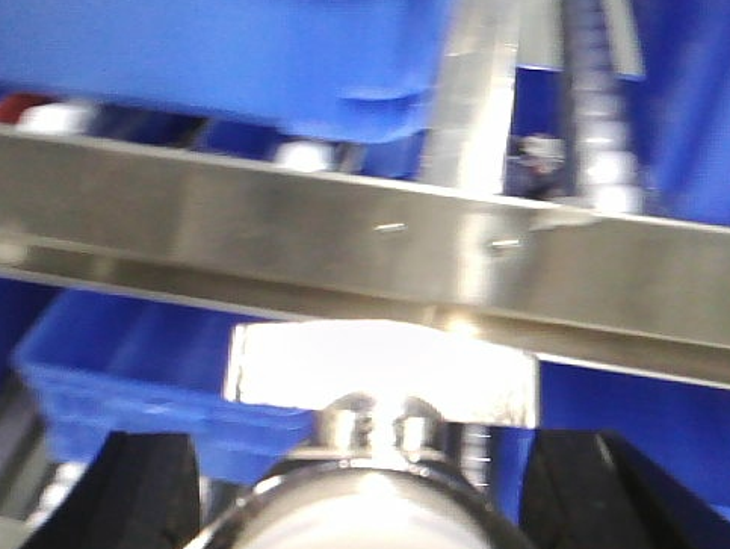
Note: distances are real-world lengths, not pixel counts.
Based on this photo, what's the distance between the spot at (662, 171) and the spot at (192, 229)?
about 241mm
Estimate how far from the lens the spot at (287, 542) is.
about 82mm
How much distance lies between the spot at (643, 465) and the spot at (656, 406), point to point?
about 879mm
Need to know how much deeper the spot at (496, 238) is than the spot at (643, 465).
about 265mm
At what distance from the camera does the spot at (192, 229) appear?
about 389mm
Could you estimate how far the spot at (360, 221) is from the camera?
about 374mm
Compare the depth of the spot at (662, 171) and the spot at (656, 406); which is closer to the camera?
the spot at (662, 171)
